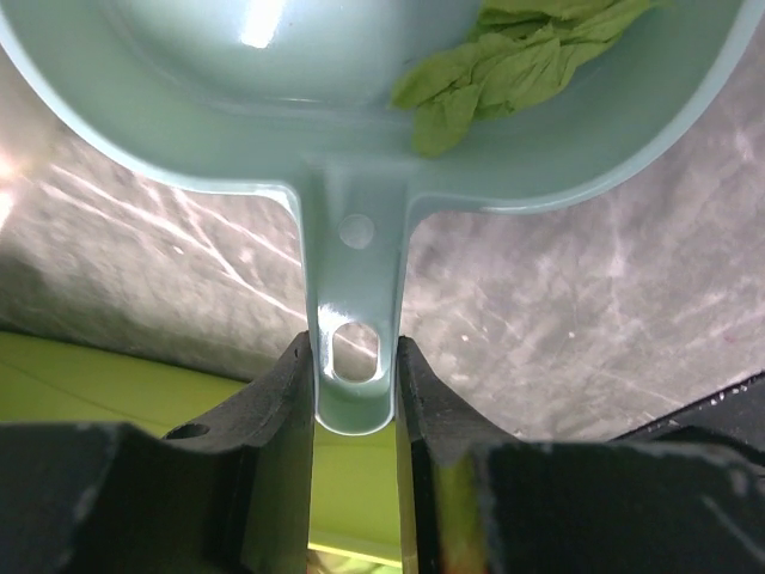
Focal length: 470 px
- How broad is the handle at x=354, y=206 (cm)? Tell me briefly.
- To fit around the handle at x=354, y=206, the fingers should spread 2.5 centimeters.
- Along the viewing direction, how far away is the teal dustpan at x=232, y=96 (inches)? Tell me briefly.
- The teal dustpan at x=232, y=96 has a depth from the camera of 4.8 inches.
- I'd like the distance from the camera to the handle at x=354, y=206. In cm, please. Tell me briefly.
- The estimated depth of the handle at x=354, y=206 from the camera is 10.9 centimeters.
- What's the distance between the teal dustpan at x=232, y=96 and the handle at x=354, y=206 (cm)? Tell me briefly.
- Going straight from the teal dustpan at x=232, y=96 to the handle at x=354, y=206 covers 4.8 centimeters.
